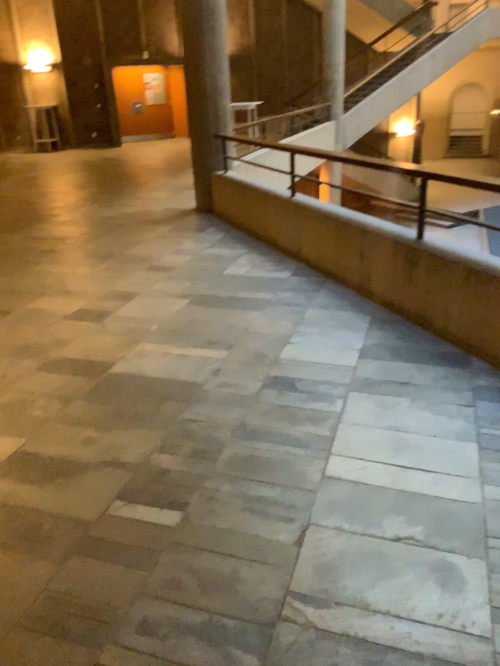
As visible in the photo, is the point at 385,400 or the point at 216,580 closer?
the point at 216,580

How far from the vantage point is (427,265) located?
3.47 m

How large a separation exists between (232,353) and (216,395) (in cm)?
48

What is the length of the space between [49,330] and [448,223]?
2.67 m

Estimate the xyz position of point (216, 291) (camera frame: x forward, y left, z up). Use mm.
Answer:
(4254, 252, 264)

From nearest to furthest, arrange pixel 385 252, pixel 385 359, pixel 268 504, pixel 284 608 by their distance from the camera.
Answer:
pixel 284 608 → pixel 268 504 → pixel 385 359 → pixel 385 252

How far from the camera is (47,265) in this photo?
16.4 feet

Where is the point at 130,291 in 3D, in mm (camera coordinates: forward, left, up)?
(4328, 929, 269)

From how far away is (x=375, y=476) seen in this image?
221cm

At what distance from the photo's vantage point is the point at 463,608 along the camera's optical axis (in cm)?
165

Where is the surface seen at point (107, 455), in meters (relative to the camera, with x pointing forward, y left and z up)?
(2.41, 0.62, -0.57)

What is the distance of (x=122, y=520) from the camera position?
2.04m

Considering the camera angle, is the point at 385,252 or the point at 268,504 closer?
the point at 268,504

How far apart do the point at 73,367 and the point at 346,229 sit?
2.33 metres

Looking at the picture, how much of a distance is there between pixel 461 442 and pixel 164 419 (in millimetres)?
1349

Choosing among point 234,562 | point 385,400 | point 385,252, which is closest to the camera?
point 234,562

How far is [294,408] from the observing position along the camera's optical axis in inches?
106

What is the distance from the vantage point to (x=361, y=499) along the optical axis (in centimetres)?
209

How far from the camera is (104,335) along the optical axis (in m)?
3.58

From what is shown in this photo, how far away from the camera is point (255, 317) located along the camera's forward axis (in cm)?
375

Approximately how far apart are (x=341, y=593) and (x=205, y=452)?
88 centimetres

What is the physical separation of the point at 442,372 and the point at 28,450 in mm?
2103

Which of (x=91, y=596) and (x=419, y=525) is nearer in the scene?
(x=91, y=596)
